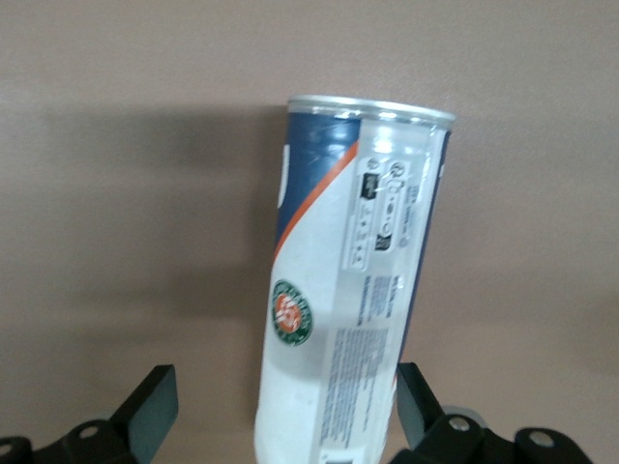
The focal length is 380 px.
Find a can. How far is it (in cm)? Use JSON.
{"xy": [362, 168], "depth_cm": 13.9}
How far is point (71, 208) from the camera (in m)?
0.215
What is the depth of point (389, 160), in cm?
13.9
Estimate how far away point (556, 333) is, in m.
0.239
